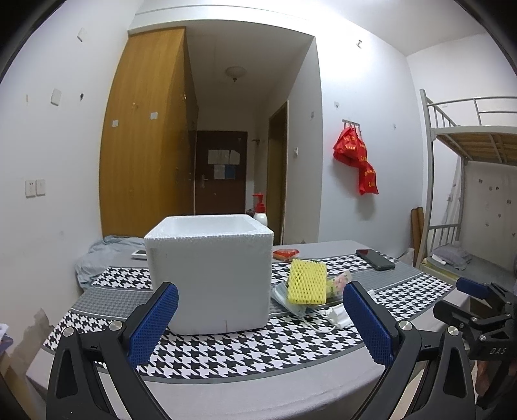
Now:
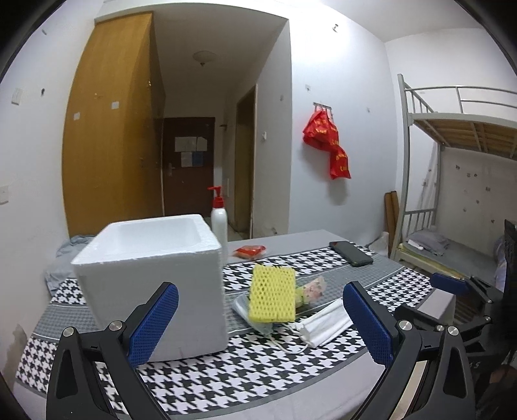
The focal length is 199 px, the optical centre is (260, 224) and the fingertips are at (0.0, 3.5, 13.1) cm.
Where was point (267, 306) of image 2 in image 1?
[303, 290]
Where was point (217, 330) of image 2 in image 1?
[261, 307]
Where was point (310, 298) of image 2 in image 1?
[339, 289]
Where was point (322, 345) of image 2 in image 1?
[347, 327]
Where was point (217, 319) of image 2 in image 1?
[262, 297]
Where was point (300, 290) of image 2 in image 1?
[330, 282]
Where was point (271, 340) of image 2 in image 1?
[304, 322]
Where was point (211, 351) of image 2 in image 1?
[252, 327]
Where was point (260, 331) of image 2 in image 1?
[295, 314]
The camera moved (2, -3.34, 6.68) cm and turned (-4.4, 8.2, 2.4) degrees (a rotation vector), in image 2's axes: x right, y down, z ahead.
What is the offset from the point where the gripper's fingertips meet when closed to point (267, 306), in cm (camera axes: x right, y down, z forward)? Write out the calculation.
Same point in image 1: (303, 290)
Lens distortion: small
Without the rotation = (303, 290) rotated by (4.4, -8.2, -2.4) degrees = (276, 271)
Parallax in y = 271 - 306 = -35 px
Pixels from centre = 271 - 224 = 47 px
Depth = (focal length * move down - pixels from centre * move ahead) / parallax = (199 * (-3.34) - 47 * 6.68) / (-35) = (-664.66 - 313.96) / (-35) = -978.62 / (-35) = 28.0 cm
Right of the camera ≈ 1.1 cm
Down from the camera ≈ 12.2 cm
Offset = (right, down, depth) - fingertips = (1.1, 12.2, 28.0) - (0.0, 3.5, 13.1) = (1.1, 8.7, 14.9) cm
Would the fingertips close on that exact spot? no
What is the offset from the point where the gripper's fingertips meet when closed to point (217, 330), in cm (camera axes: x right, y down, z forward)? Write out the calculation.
Same point in image 1: (261, 307)
Lens distortion: too large to triangulate
Estimated depth ≈ 23.2 cm
Right of the camera ≈ -5.6 cm
Down from the camera ≈ 13.9 cm
Offset = (right, down, depth) - fingertips = (-5.6, 13.9, 23.2) - (0.0, 3.5, 13.1) = (-5.6, 10.4, 10.1) cm
Would the fingertips close on that exact spot? no
